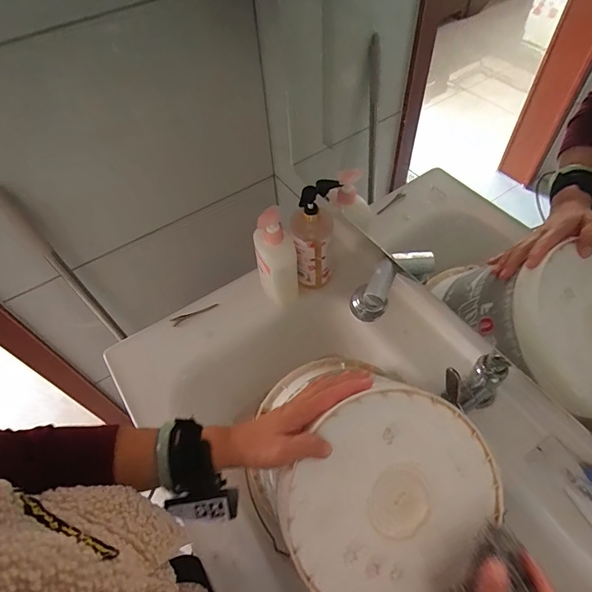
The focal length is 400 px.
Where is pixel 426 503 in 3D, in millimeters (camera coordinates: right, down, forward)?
(130, 208, 402)

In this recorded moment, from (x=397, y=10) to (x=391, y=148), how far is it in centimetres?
35.1

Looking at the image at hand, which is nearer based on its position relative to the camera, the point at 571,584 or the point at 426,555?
the point at 426,555

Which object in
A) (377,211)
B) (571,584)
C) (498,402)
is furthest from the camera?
(377,211)

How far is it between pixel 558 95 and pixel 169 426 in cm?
196.0

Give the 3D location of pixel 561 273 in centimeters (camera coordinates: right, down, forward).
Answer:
(32.6, -2.7, 49.3)

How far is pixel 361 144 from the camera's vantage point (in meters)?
1.055

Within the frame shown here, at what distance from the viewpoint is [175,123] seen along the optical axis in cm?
101.9

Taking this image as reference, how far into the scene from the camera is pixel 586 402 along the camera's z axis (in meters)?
0.474

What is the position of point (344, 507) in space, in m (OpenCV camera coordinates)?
(0.047, 0.207, 0.394)

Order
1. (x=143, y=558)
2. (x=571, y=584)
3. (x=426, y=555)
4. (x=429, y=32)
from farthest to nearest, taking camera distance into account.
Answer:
(x=429, y=32)
(x=571, y=584)
(x=426, y=555)
(x=143, y=558)

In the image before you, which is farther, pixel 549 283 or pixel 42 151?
pixel 42 151

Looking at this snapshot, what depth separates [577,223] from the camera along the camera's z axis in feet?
1.705

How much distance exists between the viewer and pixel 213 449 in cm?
39.3

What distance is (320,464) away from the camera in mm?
397

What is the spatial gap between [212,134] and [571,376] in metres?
0.999

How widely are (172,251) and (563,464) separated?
2.813 ft

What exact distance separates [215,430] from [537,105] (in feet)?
6.377

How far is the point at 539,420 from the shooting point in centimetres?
57.8

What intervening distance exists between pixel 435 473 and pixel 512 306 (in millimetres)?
229

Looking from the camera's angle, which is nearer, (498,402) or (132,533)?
(132,533)

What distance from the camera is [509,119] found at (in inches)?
79.14

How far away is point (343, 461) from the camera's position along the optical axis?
400mm
